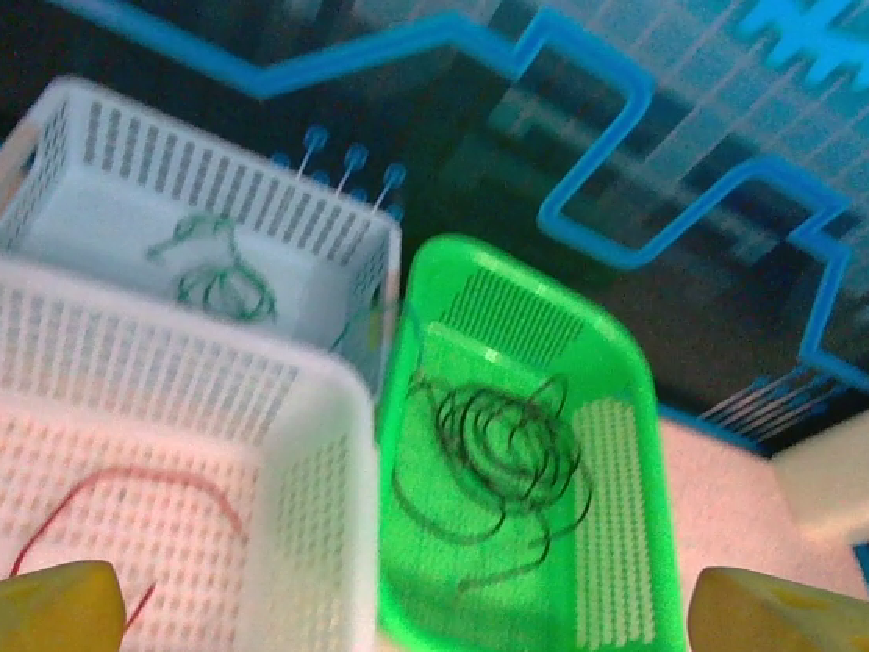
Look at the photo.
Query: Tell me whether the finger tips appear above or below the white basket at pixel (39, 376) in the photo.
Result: Below
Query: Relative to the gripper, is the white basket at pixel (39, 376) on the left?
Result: Yes
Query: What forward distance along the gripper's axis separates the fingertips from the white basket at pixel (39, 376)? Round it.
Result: 27 centimetres
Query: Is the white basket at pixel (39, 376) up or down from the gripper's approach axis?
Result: Down
